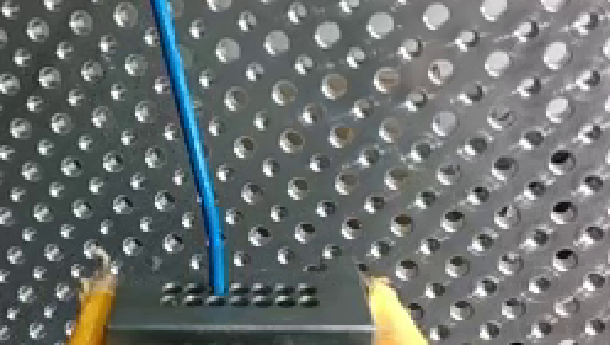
From the viewpoint of this photo, the grey connector seen at (239,328) is 11.1 cm away.
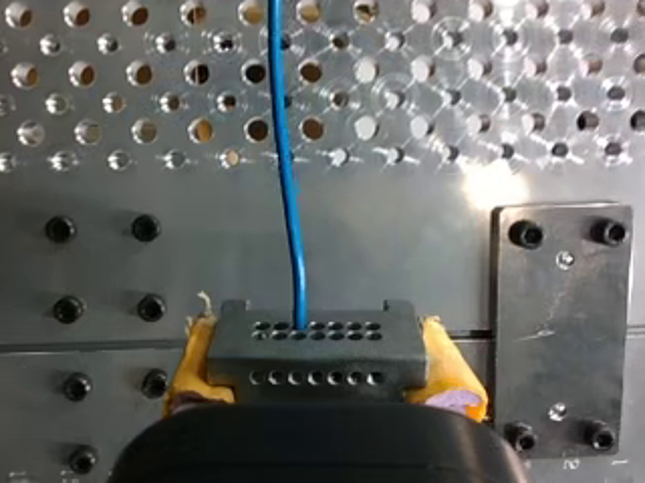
From the viewpoint of this photo, the point at (400,57) is 21.8 cm away.
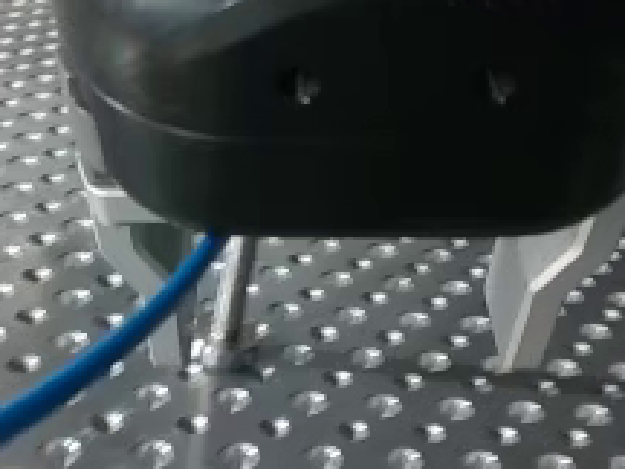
From the viewpoint of this photo, the point at (536,389) is 24.7 cm away.
